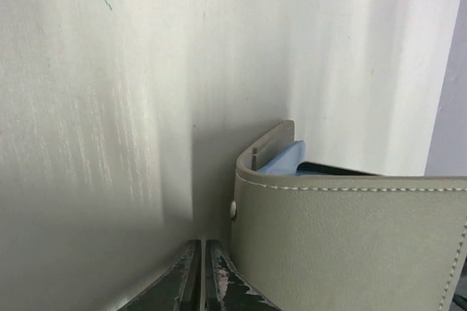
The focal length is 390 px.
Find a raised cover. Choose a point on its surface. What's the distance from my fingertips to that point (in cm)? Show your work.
Where the fingertips would meet: pixel (201, 247), depth ≈ 14.9 cm
Raised cover: pixel (348, 247), depth ≈ 12.3 cm
Ahead = object depth - fingertip depth = 12.3 - 14.9 = -2.6 cm
Right of the fingertips ≈ 4.7 cm
Down from the fingertips ≈ -0.3 cm
Straight-line distance = √(ahead² + right² + down²) = √((-2.6)² + 4.7² + (-0.3)²) = 5.4 cm
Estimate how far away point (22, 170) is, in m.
0.091
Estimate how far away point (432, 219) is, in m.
0.118
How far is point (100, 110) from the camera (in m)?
0.103
